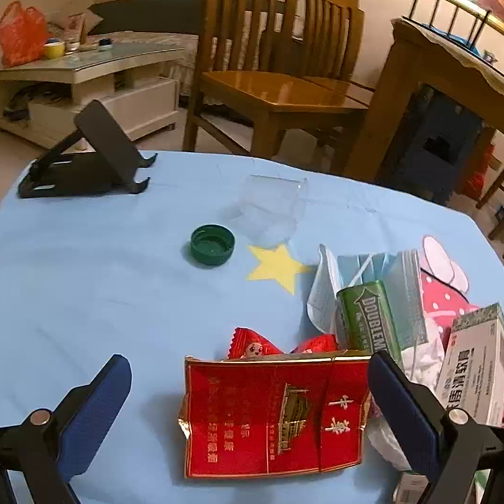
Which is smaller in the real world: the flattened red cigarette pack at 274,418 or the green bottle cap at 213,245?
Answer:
green bottle cap
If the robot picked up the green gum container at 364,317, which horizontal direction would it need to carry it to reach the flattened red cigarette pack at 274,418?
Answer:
left
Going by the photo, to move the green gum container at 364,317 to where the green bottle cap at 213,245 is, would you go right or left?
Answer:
left
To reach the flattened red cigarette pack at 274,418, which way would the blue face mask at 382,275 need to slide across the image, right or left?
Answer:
left
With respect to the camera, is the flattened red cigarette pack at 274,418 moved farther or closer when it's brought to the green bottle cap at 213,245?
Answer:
farther
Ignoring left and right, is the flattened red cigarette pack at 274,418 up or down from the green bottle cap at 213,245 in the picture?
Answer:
down
